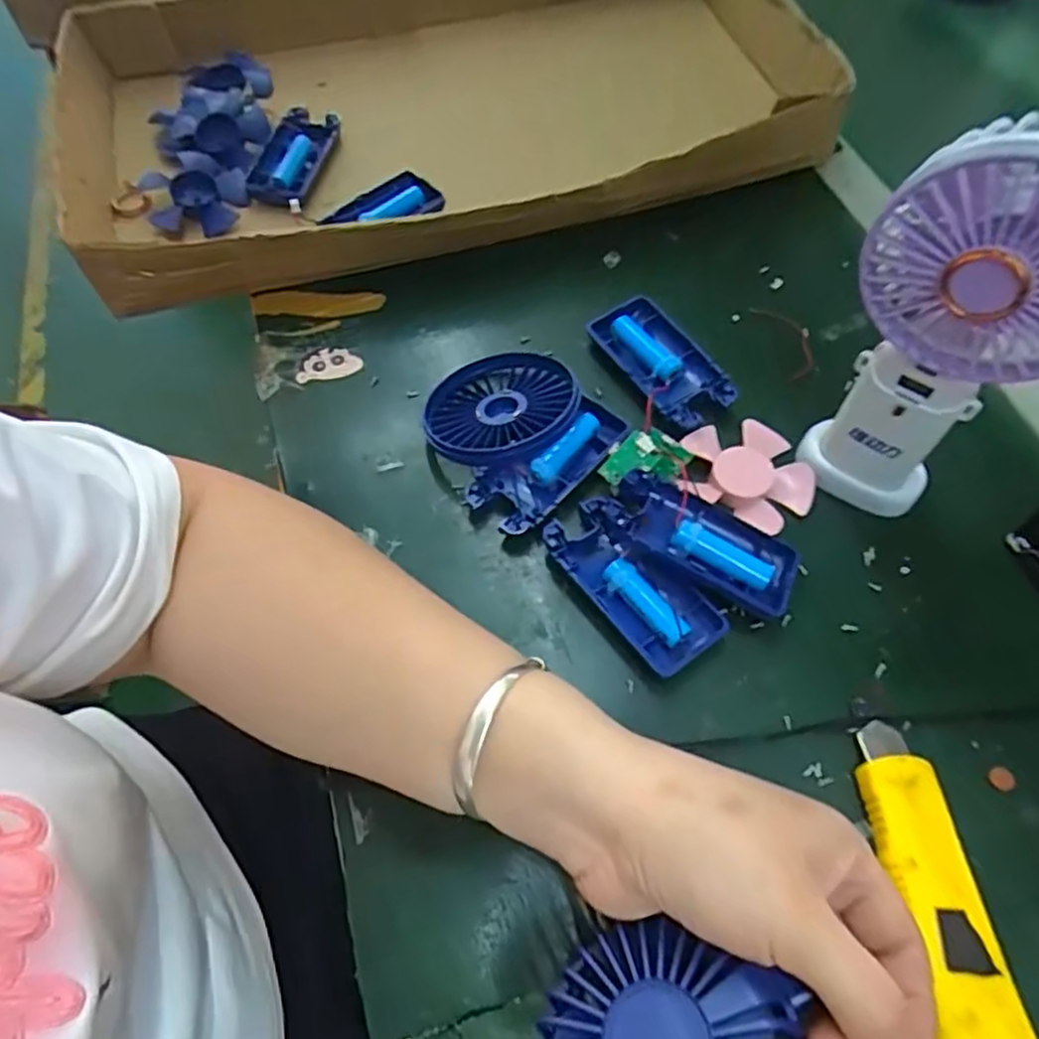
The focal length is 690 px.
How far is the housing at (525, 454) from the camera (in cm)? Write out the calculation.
Edges: (444, 378), (566, 498)
Physical size ≈ 9.4 cm
Size in pixels = sqrt((566 - 444)^2 + (498 - 378)^2) = 171 px
Distance from the camera = focal length * physical size / size in pixels = 690 * 9.4 / 171 = 37.9 cm
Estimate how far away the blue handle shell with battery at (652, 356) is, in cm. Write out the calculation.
Edges: (603, 315), (704, 424)
Physical size ≈ 8.8 cm
Size in pixels = sqrt((704 - 603)^2 + (424 - 315)^2) = 149 px
Distance from the camera = focal length * physical size / size in pixels = 690 * 8.8 / 149 = 40.8 cm
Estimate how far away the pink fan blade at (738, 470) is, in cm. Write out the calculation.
Edges: (684, 436), (811, 507)
Physical size ≈ 7.8 cm
Size in pixels = sqrt((811 - 684)^2 + (507 - 436)^2) = 145 px
Distance from the camera = focal length * physical size / size in pixels = 690 * 7.8 / 145 = 37.1 cm
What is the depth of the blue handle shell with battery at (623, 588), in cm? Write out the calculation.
Edges: (553, 519), (687, 666)
Physical size ≈ 9.8 cm
Size in pixels = sqrt((687 - 553)^2 + (666 - 519)^2) = 199 px
Distance from the camera = focal length * physical size / size in pixels = 690 * 9.8 / 199 = 34.0 cm
